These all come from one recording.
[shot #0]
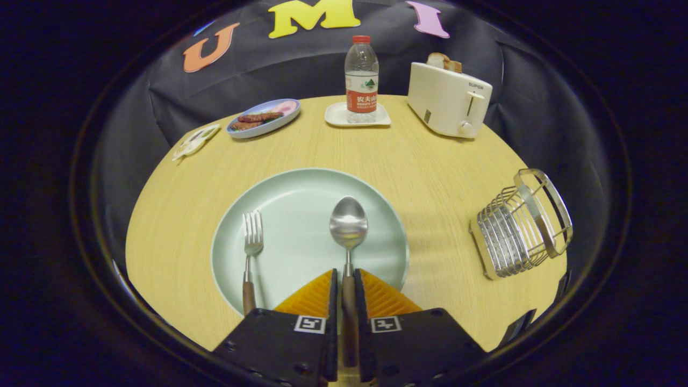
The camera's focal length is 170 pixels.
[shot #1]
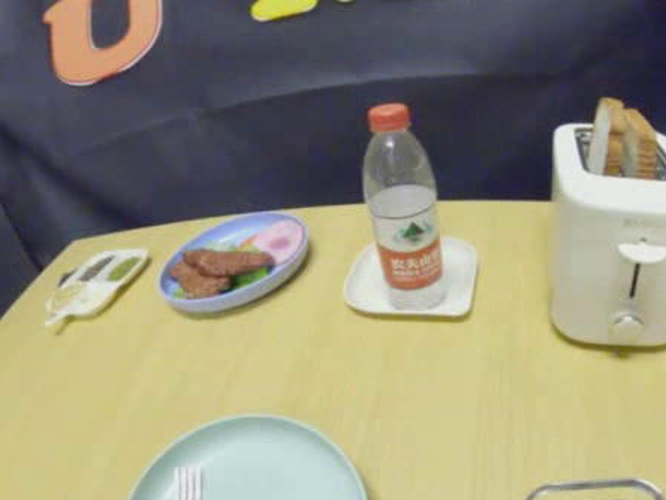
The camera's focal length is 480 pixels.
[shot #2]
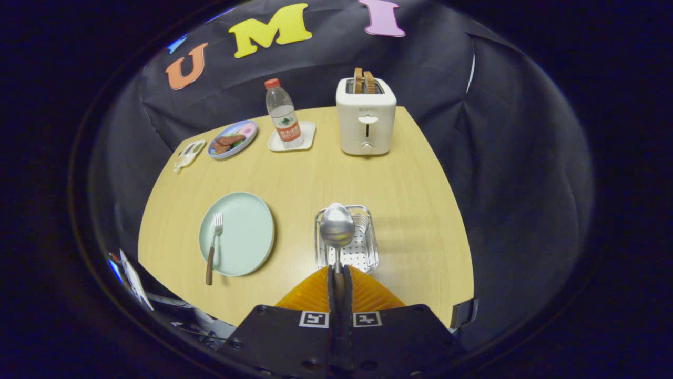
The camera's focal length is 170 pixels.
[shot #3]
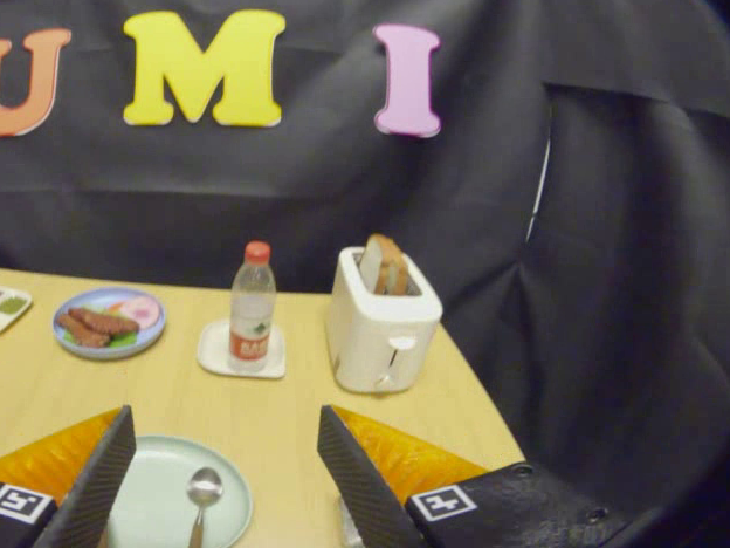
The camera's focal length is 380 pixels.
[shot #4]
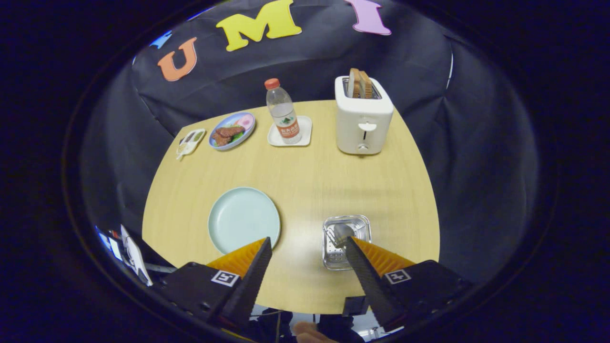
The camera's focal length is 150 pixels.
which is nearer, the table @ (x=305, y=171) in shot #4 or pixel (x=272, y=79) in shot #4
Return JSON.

{"answer": "pixel (x=272, y=79) in shot #4"}

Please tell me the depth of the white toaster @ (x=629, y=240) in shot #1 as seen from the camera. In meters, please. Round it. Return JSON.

{"answer_m": 0.30}

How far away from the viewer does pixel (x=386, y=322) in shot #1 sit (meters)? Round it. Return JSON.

{"answer_m": 0.47}

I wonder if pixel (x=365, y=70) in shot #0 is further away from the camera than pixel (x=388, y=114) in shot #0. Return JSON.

{"answer": false}

